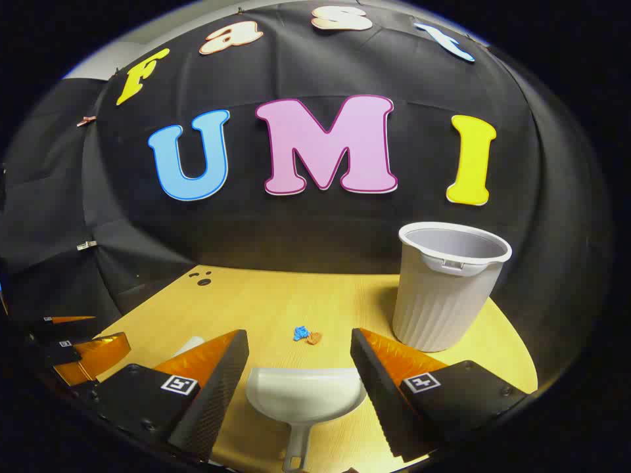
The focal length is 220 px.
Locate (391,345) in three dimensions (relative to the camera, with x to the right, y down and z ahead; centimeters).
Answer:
(4.8, 7.5, 10.7)

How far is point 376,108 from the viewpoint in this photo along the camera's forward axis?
0.455 meters

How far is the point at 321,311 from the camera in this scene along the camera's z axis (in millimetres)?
476

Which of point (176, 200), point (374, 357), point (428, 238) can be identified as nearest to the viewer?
point (374, 357)

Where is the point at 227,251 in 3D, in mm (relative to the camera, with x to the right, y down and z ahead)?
(-299, 57, 675)

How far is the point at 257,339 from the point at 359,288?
32.5cm

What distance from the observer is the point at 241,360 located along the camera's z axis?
0.111 m

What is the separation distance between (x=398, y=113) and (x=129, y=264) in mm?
1082

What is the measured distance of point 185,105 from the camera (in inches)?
17.94

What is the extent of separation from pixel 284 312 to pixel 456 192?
0.625 meters

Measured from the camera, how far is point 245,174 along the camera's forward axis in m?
0.565

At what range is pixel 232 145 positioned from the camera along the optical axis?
1.746 feet

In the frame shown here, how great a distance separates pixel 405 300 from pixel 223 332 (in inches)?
15.11

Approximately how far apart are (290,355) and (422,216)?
1.802 feet

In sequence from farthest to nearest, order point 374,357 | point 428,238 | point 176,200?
1. point 176,200
2. point 428,238
3. point 374,357

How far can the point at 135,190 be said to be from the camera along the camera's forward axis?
57.1 centimetres

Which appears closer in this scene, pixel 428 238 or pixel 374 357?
pixel 374 357

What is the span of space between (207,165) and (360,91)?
0.514 meters

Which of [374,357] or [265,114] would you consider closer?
[374,357]

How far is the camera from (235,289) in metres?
0.579

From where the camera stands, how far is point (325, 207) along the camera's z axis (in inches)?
23.29

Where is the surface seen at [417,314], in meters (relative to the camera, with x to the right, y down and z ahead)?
(0.174, 0.146, 0.304)

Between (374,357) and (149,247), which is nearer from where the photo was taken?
(374,357)
